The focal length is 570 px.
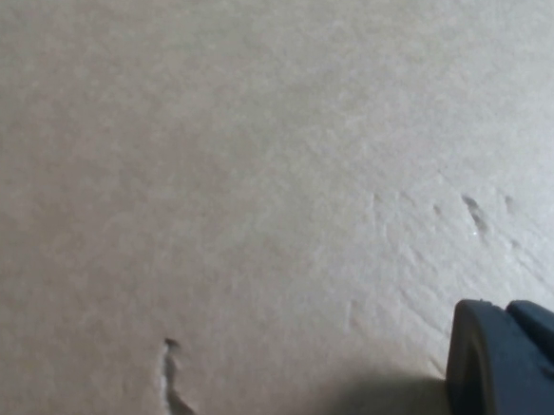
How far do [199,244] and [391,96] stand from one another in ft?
0.26

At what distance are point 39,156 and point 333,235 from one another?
0.06m

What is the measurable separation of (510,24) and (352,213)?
127 mm

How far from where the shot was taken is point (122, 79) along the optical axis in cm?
12.7

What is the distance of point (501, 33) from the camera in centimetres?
20.6

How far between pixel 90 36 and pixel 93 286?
0.208 ft

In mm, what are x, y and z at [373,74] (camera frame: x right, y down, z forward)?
(27, -38, 164)

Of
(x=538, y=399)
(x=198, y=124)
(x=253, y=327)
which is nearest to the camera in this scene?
(x=538, y=399)

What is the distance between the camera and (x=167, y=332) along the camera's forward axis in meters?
0.10

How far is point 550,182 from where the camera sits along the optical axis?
0.17m

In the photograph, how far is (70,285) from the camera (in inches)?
3.73

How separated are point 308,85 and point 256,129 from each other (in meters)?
0.03

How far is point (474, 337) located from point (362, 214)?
0.04 meters

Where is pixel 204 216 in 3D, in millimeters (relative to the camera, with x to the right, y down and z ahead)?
(-14, 2, 113)

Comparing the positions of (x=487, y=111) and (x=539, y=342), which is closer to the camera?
(x=539, y=342)

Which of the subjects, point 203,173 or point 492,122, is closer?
point 203,173

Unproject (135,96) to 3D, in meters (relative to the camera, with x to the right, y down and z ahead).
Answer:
(-0.031, -0.024, 0.125)

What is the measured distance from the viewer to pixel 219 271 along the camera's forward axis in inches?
4.21

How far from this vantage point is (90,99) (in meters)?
0.12

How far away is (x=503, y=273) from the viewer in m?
0.14

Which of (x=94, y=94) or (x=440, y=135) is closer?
(x=94, y=94)

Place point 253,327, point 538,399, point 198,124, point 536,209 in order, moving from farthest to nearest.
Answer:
point 536,209 > point 198,124 > point 253,327 > point 538,399

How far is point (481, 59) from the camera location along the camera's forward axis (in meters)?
0.19
